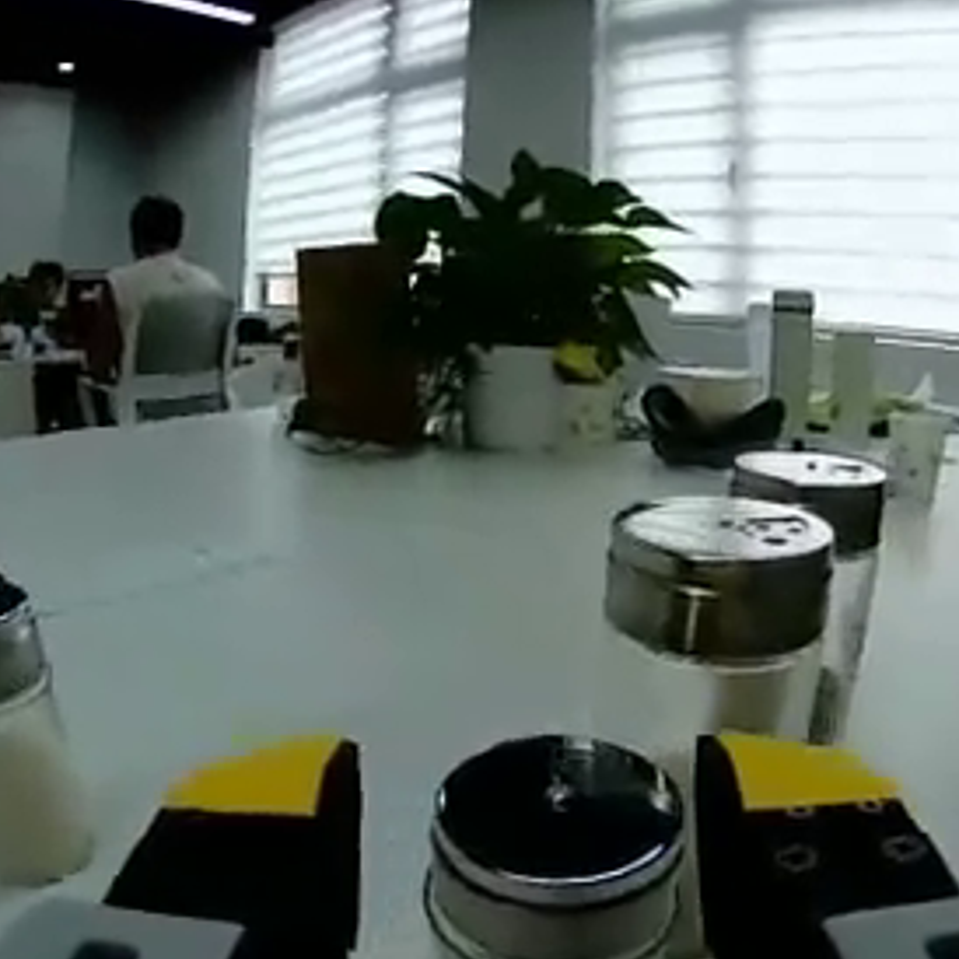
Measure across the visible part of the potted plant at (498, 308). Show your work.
Real size ≈ 30.9 cm
Opposite edges: (411, 335), (658, 259)
Apparent size = √((658 - 411)² + (335 - 259)²) = 258 px
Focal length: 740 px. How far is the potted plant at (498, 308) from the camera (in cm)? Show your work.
Distance from the camera = focal length · real size / apparent size = 740 · 30.9 / 258 = 88.6 cm
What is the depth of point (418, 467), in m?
0.77
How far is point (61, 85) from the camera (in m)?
3.98
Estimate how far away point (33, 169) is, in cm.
389.9
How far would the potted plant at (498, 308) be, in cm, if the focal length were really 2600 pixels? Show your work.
Distance from the camera = focal length · real size / apparent size = 2600 · 30.9 / 258 = 311.4 cm
